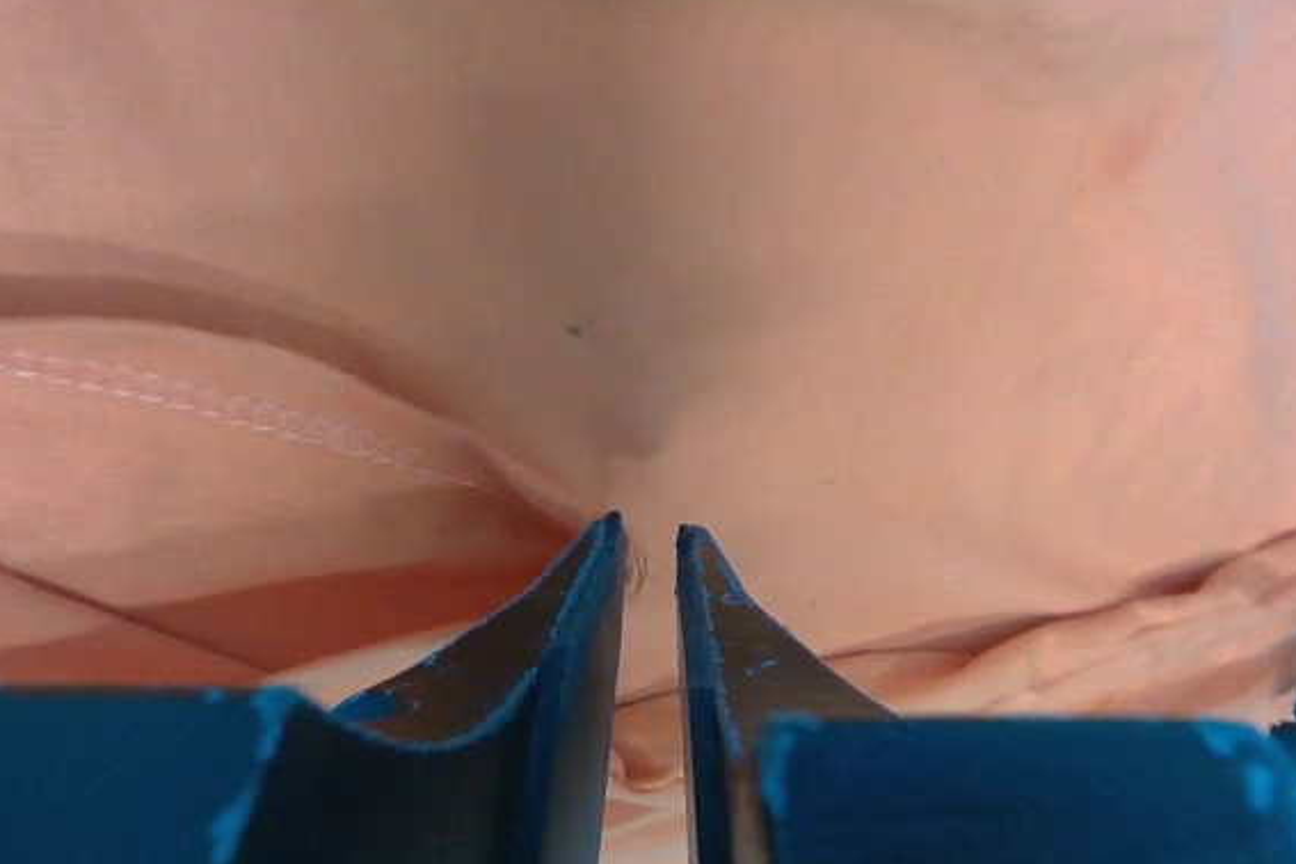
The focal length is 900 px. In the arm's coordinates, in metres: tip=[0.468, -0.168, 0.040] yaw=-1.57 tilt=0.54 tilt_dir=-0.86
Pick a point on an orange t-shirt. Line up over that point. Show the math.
Orange t-shirt: pixel (940, 241)
Going straight down, the gripper lands at: (601, 470)
Offset right in the picture ≈ 0.069 m
Offset up in the picture ≈ 0.037 m
Picture right, in the arm's axes = (cos(yaw), sin(yaw)) = (cos(-1.57), sin(-1.57)) = (0.001, -1.000)
Picture up, in the arm's axes = (-sin(yaw), cos(yaw)) = (1.000, 0.001)
Move = offset right × picture right + offset up × picture up = 0.069 × (0.001, -1.000) + 0.037 × (1.000, 0.001) = (0.037, -0.069) m
Target = tip + move = (0.468, -0.168) + (0.037, -0.069) = (0.505, -0.237) m
Length of the move = √(0.037² + (-0.069)²) = 0.078 m
Lined up to begin with (within 0.02 m)? 0.078 ≥ 0.02, so no
